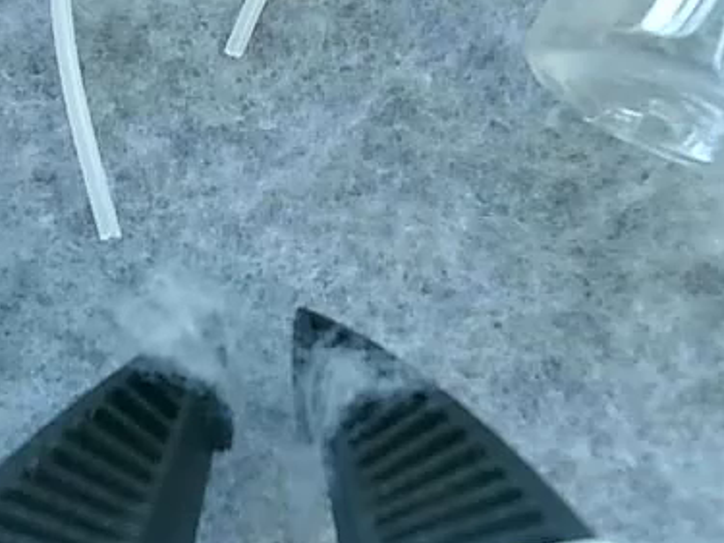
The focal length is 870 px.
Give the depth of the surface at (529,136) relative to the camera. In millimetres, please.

The camera is 136 millimetres from the surface at (529,136).

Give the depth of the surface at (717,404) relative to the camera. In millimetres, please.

The camera is 135 millimetres from the surface at (717,404).

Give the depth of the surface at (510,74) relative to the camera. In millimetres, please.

The camera is 137 millimetres from the surface at (510,74).

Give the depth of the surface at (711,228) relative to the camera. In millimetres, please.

The camera is 135 millimetres from the surface at (711,228).

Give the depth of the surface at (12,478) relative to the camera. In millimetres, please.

The camera is 95 millimetres from the surface at (12,478).

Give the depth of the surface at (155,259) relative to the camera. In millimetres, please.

The camera is 138 millimetres from the surface at (155,259).

